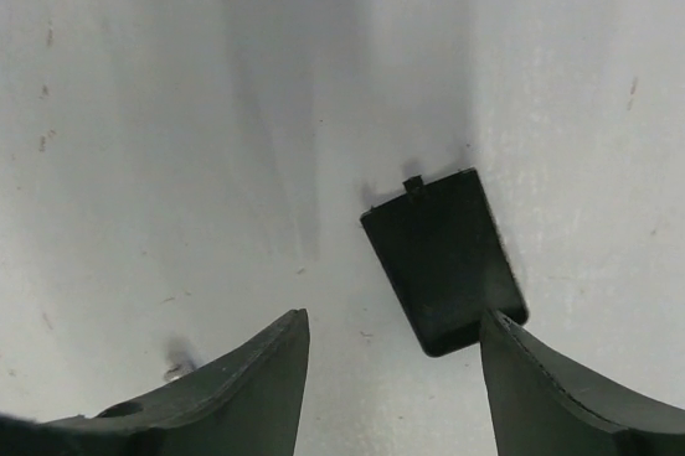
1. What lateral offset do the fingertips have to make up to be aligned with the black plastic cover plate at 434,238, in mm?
13 millimeters to the right
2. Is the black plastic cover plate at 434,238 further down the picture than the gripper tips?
No
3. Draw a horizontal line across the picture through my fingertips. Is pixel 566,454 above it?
No
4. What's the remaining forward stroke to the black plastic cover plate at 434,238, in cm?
Around 2.5 centimeters
